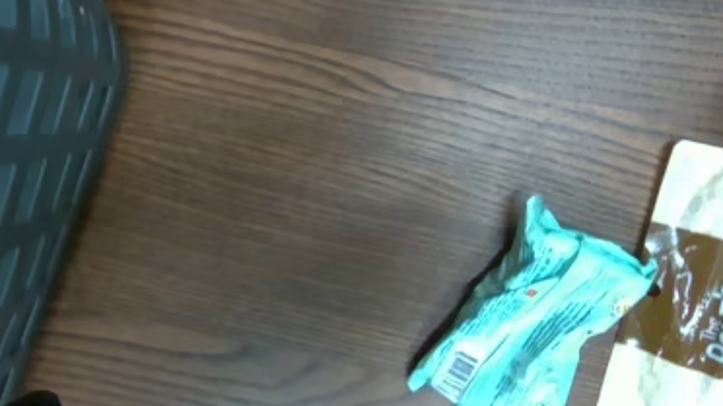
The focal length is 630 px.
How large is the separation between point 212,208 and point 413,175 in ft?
0.351

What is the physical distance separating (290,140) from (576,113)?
149mm

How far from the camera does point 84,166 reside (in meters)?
0.297

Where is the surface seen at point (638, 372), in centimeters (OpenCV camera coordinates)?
(15.2, 9.3, 33.4)

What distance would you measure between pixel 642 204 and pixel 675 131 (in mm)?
42

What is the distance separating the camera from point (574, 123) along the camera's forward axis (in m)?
0.322

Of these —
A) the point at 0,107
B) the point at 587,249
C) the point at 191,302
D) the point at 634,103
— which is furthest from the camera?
the point at 191,302

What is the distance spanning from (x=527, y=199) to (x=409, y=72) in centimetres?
9.0

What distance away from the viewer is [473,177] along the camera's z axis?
0.329 m

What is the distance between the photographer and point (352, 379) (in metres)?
0.346

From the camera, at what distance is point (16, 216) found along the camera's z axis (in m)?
0.239

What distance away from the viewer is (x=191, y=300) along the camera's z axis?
0.347 meters

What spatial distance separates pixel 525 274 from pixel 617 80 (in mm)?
112

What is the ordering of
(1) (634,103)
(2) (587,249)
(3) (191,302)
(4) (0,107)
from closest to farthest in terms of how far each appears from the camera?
(4) (0,107) → (2) (587,249) → (1) (634,103) → (3) (191,302)

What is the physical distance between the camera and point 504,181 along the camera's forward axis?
32.8 cm

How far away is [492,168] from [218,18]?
16.0cm

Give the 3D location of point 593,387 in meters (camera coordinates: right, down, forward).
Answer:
(0.128, 0.102, 0.338)

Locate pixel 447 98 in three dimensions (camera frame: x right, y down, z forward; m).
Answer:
(0.045, -0.054, 0.325)

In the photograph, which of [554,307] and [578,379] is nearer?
[554,307]

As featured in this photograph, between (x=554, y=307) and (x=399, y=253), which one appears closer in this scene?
(x=554, y=307)

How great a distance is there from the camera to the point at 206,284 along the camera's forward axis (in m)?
0.345

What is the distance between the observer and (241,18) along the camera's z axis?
32.7cm

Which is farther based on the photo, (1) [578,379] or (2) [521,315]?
(1) [578,379]
